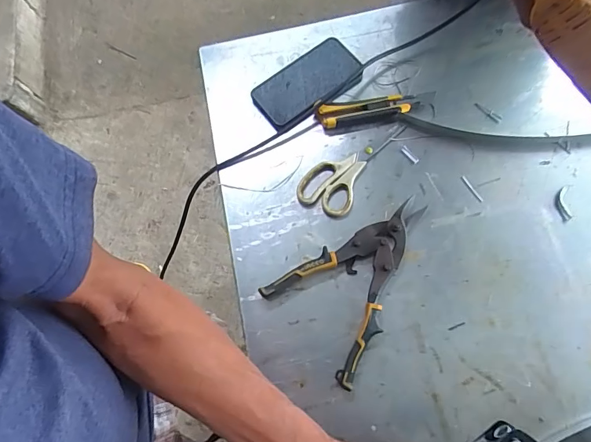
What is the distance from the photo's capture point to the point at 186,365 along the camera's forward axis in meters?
0.346

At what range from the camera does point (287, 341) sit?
519mm

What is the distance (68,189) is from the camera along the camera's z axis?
0.283 meters

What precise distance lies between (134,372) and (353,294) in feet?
0.925

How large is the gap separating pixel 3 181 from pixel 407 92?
1.776 feet

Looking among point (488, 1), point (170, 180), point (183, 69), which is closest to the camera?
point (488, 1)

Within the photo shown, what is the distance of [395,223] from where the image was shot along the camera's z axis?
0.537 m

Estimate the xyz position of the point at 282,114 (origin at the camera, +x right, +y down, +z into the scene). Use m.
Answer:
(-0.019, -0.157, 0.609)

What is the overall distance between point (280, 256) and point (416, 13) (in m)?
0.452

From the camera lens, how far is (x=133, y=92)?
159.6 centimetres

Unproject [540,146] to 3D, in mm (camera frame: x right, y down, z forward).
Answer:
(344, -105, 578)

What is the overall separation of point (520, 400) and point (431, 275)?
0.173m

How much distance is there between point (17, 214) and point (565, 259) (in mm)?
588

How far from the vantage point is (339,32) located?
65.5 cm

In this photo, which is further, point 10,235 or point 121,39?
point 121,39

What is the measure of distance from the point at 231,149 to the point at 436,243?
1.052ft

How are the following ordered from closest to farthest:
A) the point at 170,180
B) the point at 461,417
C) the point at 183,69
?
1. the point at 461,417
2. the point at 170,180
3. the point at 183,69

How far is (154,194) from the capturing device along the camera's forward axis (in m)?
1.437

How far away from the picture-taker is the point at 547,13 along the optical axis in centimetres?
36.4

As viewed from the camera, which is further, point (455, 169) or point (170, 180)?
point (170, 180)

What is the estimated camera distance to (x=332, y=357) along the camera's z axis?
0.509 metres

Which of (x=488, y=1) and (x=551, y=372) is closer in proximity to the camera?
(x=551, y=372)

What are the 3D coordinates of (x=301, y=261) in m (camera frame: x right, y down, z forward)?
(0.008, 0.054, 0.548)
